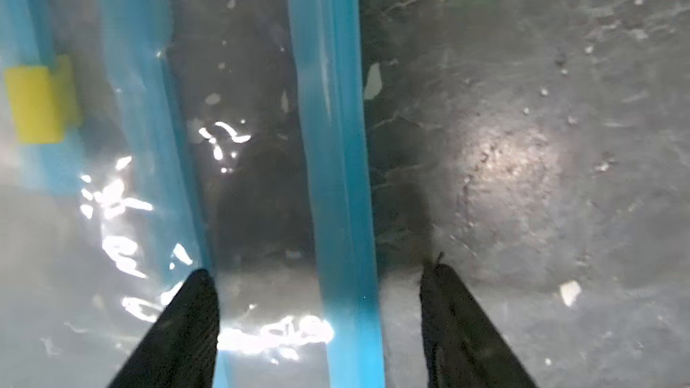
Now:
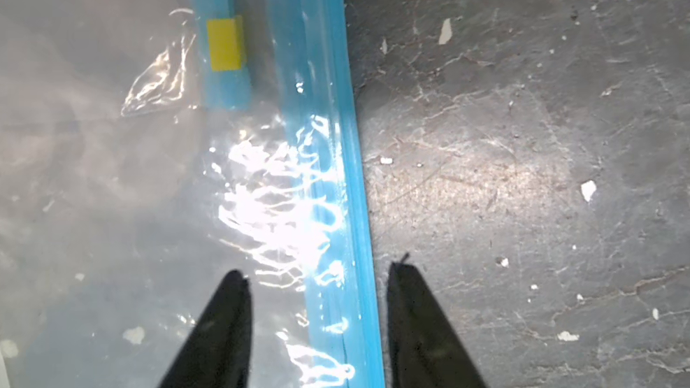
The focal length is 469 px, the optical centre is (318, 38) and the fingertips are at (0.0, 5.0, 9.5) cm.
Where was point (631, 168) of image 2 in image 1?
[629, 265]
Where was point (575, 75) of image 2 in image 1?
[557, 144]
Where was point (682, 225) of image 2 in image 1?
out of view
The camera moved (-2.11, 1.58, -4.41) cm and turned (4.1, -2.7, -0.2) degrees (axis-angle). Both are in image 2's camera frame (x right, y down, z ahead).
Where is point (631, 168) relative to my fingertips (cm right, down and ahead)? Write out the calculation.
Match in image 1: (629, 265)
Lens distortion: small
With the camera's turn undone = (629, 265) rotated by (-4.1, 2.7, 0.2) degrees = (674, 318)
Shift in y = 318 - 168 = 150 px
Pixels from centre = 318 - 38 = 280 px
Depth = (focal length * move down - pixels from centre * move ahead) / shift = (469 * 1.58 - 280 * (-4.41)) / 150 = (741.02 - (-1234.8)) / 150 = 1975.82 / 150 = 13.2 cm
Right of the camera: about 8.8 cm
Down from the camera: about 3.4 cm
Offset = (right, down, depth) - fingertips = (8.8, 3.4, 13.2) - (0.0, 5.0, 9.5) = (8.8, -1.6, 3.7) cm
Between the fingers? no
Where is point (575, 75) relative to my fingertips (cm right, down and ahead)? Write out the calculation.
Match in image 1: (557, 144)
Lens distortion: small
With the camera's turn undone = (557, 144) rotated by (-4.1, 2.7, 0.2) degrees = (590, 184)
Shift in y = 184 - 75 = 109 px
Pixels from centre = 184 - 38 = 146 px
Depth = (focal length * move down - pixels from centre * move ahead) / shift = (469 * 1.58 - 146 * (-4.41)) / 109 = (741.02 - (-643.86)) / 109 = 1384.88 / 109 = 12.7 cm
Right of the camera = (x - centre x) * depth / focal length = (575 - 318) * 12.7 / 469 = 7.0 cm
Down from the camera = (y - centre y) * depth / focal length = (75 - 38) * 12.7 / 469 = 1.0 cm
Offset = (right, down, depth) - fingertips = (7.0, 1.0, 12.7) - (0.0, 5.0, 9.5) = (7.0, -4.0, 3.2) cm
Between the fingers? no
